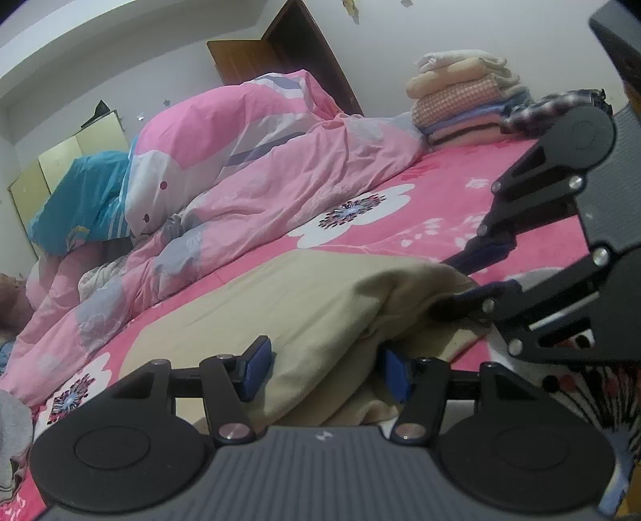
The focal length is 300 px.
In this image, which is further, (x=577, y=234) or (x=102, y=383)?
(x=102, y=383)

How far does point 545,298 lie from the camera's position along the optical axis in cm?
9.8

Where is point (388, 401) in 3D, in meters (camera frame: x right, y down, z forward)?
(0.031, 0.060, 0.130)

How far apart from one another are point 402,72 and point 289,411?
6.827 ft

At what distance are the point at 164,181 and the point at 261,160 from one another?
0.256 meters

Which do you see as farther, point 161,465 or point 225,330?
point 225,330

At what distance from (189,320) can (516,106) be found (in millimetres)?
756

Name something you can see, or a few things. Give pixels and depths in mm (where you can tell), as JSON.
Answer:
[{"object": "bed", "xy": [433, 225], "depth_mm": 313}, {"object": "beige garment", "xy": [305, 305]}]

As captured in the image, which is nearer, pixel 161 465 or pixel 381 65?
pixel 161 465

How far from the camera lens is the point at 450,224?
0.292m

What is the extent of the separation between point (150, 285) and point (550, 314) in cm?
69.3

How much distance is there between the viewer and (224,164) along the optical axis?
2.361 feet

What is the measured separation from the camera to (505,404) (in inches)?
2.43

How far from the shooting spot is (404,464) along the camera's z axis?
48 millimetres

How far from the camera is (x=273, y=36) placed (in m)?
2.197

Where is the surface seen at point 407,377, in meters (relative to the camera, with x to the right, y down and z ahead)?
(0.031, 0.038, 0.102)

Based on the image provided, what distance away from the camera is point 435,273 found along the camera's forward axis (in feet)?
0.471

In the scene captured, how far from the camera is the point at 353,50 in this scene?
1.734 metres
